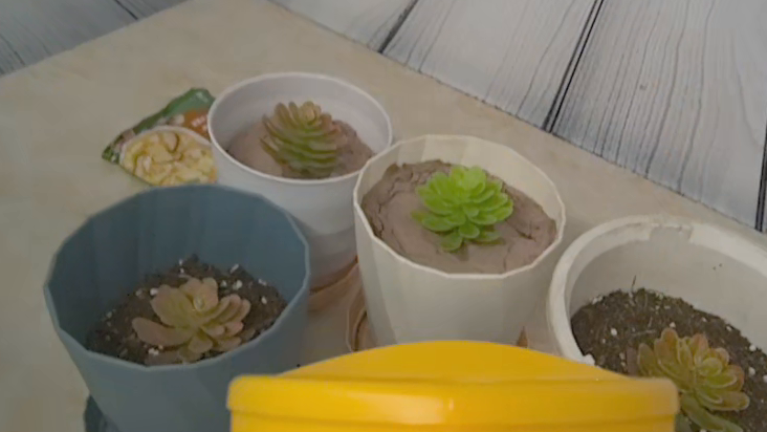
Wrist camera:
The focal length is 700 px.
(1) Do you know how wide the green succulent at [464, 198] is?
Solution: 0.06 metres
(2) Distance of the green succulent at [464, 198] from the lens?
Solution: 0.44 metres
